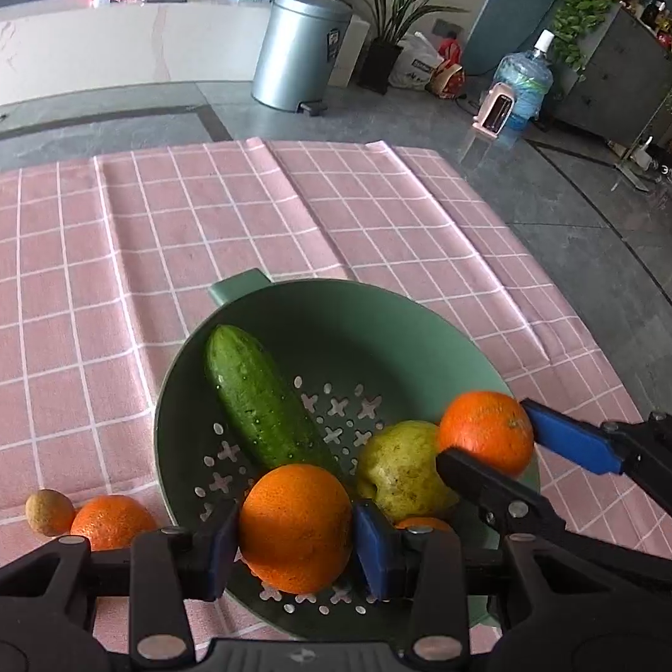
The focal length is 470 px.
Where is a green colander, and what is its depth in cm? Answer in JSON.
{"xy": [362, 319], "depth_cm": 27.2}
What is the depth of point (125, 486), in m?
0.246
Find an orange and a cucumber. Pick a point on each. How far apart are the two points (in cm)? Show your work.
Orange: pixel (295, 527), depth ~ 12.9 cm
Cucumber: pixel (261, 401), depth ~ 21.2 cm
Gap across the image ~ 3.9 cm
Depth gap = 21.2 - 12.9 = 8.3 cm
Distance = sqrt(gap across the image**2 + depth gap**2) = sqrt(3.9**2 + 8.3**2) = 9.2 cm
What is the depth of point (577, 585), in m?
0.075
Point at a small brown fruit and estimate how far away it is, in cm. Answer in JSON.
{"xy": [48, 512], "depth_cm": 20.9}
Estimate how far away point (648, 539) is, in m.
0.324
